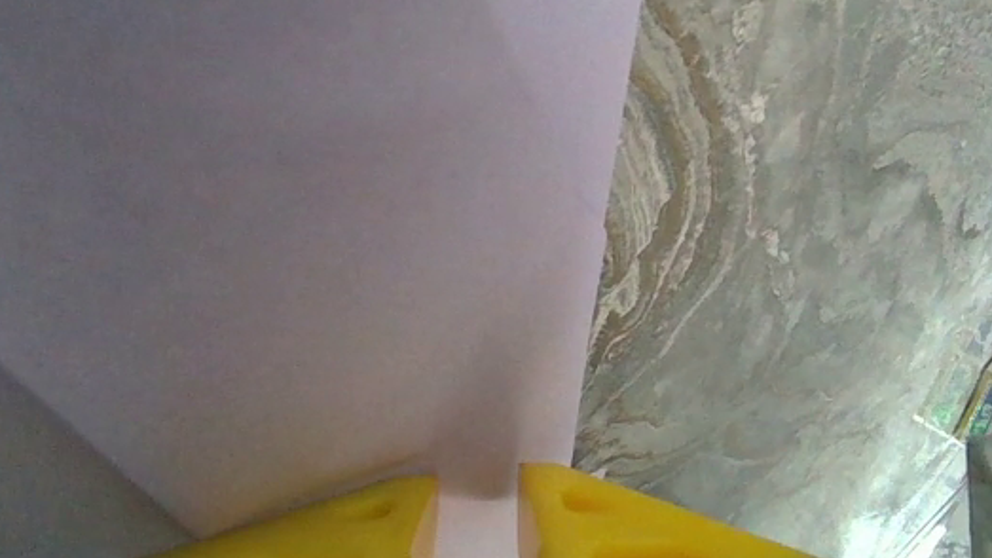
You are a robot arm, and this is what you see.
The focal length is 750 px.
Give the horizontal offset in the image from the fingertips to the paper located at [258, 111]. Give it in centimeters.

1.6 centimeters to the left.

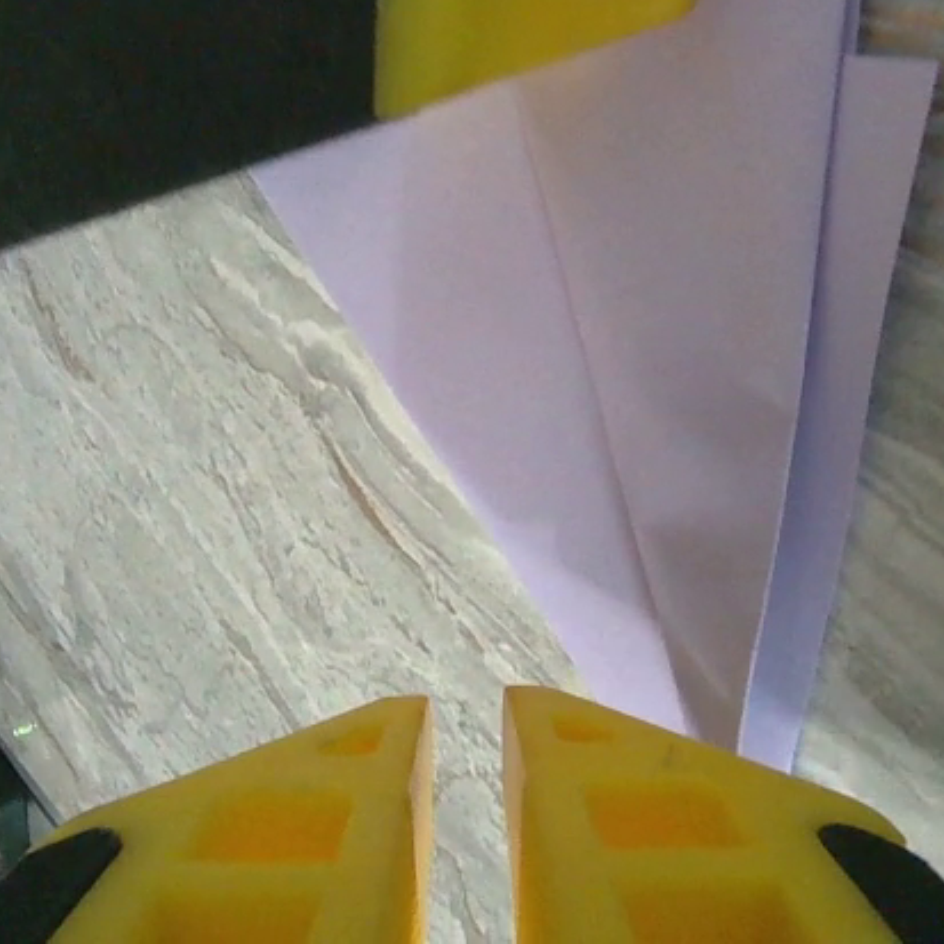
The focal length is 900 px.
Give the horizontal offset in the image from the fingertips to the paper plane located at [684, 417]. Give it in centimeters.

2.4 centimeters to the right.

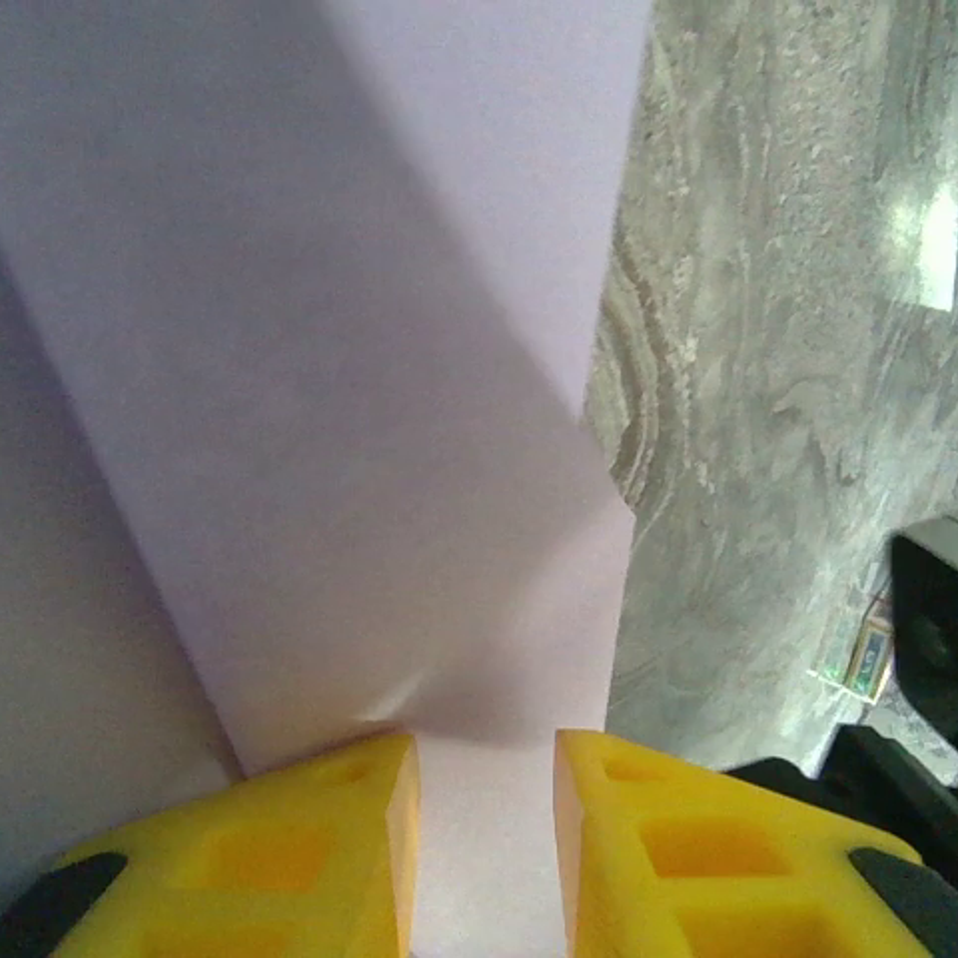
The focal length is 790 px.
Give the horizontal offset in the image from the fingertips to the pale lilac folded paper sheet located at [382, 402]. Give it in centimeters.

1.0 centimeters to the left.

